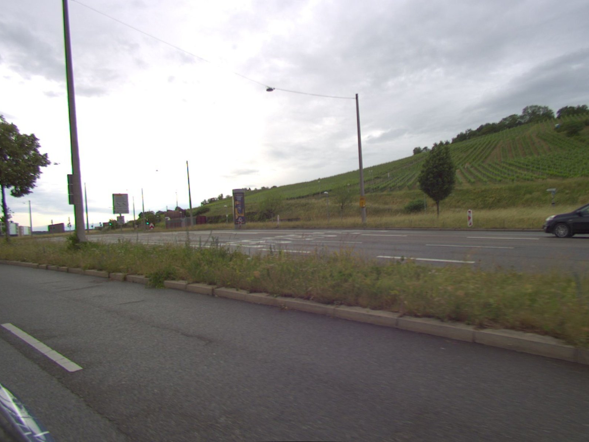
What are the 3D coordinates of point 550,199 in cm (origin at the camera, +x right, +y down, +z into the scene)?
(3195, -257, 4505)

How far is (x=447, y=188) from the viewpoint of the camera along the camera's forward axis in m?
34.4

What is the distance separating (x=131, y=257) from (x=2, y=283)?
3.38 meters

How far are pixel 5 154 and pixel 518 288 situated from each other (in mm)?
29385

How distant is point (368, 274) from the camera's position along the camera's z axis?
6905 mm

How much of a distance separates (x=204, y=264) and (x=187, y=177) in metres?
57.2

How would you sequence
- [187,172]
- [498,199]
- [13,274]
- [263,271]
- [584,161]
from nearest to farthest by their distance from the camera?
[263,271], [13,274], [498,199], [187,172], [584,161]

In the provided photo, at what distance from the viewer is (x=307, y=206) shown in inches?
2754

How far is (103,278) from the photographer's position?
1105 cm

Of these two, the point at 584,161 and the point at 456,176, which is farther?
the point at 584,161

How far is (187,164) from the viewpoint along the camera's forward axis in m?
62.8

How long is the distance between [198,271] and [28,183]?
72.3ft

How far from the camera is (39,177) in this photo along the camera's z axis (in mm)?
24807

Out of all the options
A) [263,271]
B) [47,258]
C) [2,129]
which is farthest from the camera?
[2,129]

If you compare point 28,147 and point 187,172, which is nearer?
point 28,147

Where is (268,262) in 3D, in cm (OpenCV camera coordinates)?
(-65, 101, 916)

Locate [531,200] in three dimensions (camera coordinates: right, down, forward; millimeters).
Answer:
(30645, -2597, 46747)

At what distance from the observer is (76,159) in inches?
664

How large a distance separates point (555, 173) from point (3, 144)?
76860 mm

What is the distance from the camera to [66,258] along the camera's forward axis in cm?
1410

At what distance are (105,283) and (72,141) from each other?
384 inches

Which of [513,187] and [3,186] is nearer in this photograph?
[3,186]

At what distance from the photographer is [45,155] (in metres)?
25.3
